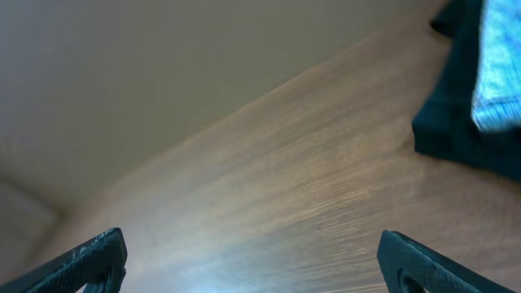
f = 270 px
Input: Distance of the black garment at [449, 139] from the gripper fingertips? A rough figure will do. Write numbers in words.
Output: Twenty-four centimetres.
